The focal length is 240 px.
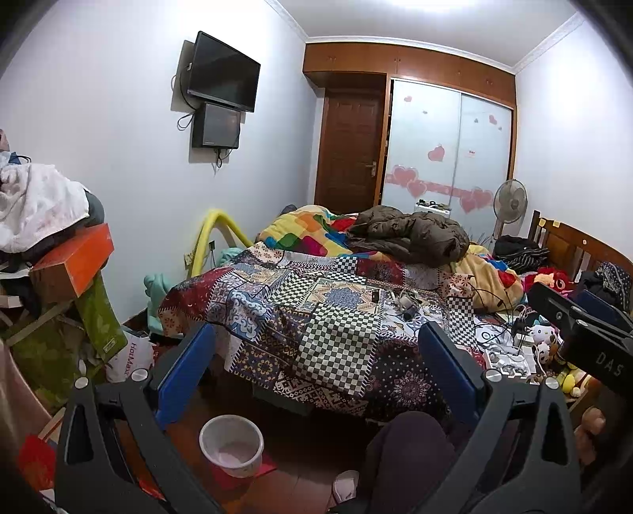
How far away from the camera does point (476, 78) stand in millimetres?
1715

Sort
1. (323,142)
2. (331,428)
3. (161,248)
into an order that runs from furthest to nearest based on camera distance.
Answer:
(323,142), (161,248), (331,428)

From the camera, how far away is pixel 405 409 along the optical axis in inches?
20.10

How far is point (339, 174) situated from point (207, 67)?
2.424 m

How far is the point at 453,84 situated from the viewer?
185.2cm

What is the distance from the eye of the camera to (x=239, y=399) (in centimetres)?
82.7

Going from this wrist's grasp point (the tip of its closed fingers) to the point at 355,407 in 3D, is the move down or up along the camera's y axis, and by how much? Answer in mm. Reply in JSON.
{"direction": "down", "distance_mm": 368}

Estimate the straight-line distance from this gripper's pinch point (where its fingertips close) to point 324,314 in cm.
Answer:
57.3

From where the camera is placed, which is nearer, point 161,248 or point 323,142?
point 161,248

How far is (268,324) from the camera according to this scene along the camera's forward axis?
0.631 meters

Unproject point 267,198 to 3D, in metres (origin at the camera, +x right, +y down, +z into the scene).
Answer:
(-0.493, -0.562, 2.333)

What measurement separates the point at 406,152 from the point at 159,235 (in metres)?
2.394

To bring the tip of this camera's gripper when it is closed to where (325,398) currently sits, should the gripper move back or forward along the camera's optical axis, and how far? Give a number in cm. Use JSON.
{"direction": "forward", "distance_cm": 43.0}

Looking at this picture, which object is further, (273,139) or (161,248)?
(273,139)

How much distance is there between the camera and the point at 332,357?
595 millimetres

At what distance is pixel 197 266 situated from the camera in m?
1.419

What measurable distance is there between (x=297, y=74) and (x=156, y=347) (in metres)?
2.874

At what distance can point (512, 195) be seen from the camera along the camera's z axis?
5.361 feet

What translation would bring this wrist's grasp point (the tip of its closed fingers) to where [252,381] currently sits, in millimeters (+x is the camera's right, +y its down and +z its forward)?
(-174, 308, 447)

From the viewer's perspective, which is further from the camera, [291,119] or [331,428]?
[291,119]

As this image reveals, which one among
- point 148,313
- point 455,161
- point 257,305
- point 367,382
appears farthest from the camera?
point 455,161

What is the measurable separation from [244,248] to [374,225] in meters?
1.273

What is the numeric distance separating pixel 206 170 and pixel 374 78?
2.192 m

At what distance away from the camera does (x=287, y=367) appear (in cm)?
60.2

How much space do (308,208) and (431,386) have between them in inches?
44.89

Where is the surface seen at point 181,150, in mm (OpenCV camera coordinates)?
(-796, -618, 1175)

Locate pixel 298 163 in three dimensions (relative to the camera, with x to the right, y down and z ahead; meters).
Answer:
(-0.233, -1.136, 2.854)
